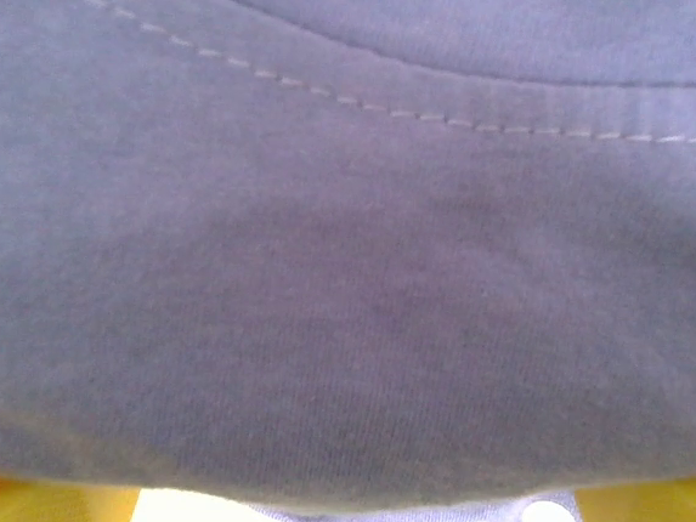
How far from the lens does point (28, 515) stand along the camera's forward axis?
6.3cm

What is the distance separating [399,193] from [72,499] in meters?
0.080

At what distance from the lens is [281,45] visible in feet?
0.372

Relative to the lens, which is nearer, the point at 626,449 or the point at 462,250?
the point at 626,449

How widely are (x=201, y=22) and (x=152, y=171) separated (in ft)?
0.134

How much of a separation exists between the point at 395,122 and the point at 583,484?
0.083 meters

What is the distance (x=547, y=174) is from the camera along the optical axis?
10.7cm

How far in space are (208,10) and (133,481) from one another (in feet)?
0.334

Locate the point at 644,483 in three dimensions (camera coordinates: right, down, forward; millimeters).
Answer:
(45, 33, 70)

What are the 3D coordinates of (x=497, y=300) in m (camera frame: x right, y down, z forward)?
(0.027, 0.007, 0.087)

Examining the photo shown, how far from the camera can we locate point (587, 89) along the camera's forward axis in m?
0.112

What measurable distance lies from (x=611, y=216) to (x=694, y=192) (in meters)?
0.020

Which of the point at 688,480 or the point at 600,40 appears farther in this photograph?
the point at 600,40

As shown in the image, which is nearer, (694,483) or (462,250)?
(694,483)

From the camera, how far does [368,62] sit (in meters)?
0.113

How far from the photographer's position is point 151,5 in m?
0.113

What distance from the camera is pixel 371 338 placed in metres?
0.083

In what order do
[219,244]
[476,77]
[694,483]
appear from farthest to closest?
[476,77], [219,244], [694,483]

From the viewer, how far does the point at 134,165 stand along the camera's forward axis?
10.1cm

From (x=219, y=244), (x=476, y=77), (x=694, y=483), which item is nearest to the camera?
(x=694, y=483)

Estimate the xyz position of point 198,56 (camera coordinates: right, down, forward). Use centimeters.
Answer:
(-3.5, -4.9, 11.3)

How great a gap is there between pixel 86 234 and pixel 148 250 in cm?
1.3

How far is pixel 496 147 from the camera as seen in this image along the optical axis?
0.110 m
